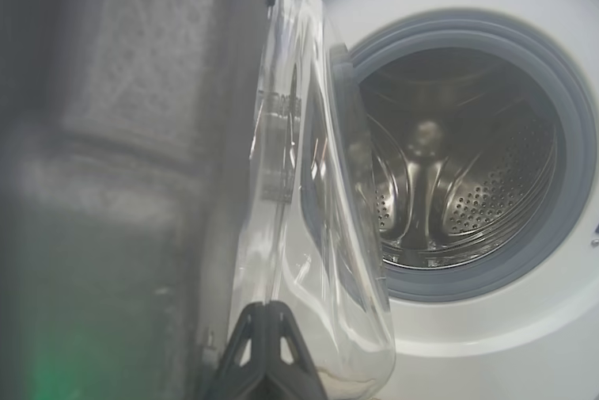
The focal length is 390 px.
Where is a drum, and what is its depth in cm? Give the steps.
Position in the image: (451, 180)
Edges: (455, 48), (477, 260)
Size in pixels = sqrt((477 - 455)^2 + (260 - 48)^2) = 213 px
Real size ≈ 24.9 cm
Distance from the camera = focal length * real size / size in pixels = 390 * 24.9 / 213 = 45.6 cm
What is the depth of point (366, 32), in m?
0.376
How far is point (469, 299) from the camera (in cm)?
49.9
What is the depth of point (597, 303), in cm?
43.0
